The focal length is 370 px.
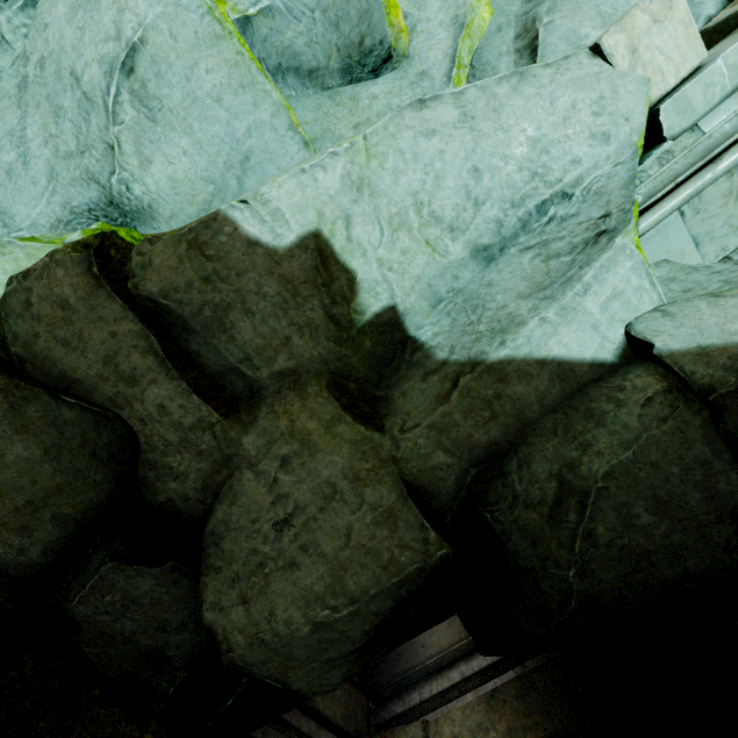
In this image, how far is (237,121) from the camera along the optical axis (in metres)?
2.84

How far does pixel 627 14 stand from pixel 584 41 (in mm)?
898

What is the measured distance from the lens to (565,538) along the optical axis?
1.73 metres

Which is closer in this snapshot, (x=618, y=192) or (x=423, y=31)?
(x=618, y=192)

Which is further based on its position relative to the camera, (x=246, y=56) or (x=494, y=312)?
(x=246, y=56)

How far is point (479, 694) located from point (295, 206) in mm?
6211

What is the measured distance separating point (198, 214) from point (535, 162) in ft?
8.34

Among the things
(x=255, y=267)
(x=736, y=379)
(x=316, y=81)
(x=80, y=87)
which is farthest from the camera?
(x=316, y=81)

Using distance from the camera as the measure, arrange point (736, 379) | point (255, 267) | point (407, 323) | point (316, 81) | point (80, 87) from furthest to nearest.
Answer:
point (316, 81) → point (80, 87) → point (407, 323) → point (255, 267) → point (736, 379)

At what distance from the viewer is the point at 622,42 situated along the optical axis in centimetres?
205

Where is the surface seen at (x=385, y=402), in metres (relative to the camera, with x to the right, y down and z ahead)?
(0.10, 0.20, 2.27)

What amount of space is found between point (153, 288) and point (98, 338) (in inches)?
15.8

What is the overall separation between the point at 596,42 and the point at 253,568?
357 cm

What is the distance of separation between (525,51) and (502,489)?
3412 mm

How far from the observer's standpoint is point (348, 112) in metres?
3.31

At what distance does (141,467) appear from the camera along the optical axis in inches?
87.5

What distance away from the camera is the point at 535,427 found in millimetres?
1955

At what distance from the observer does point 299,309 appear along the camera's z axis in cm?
215

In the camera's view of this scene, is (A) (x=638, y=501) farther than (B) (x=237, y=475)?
No

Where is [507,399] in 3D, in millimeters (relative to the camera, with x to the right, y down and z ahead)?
(735, 160, 1978)

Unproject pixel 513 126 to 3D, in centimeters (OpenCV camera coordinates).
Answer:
(83, -140, 213)

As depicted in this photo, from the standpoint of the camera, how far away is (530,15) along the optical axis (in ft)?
9.95

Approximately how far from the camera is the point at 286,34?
9.93 ft
